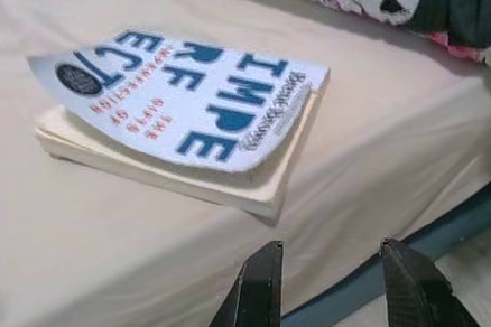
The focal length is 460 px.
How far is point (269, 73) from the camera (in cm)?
38.9
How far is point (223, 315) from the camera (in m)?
0.083
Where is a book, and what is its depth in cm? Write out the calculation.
Location: (202, 121)
Edge pixels: (31, 67), (302, 144)
Size in pixels = √((302 - 31)² + (144 - 67)²) = 282 px
Actual size ≈ 20.2 cm
Distance = focal length · actual size / size in pixels = 460 · 20.2 / 282 = 33.0 cm
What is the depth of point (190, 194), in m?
0.351
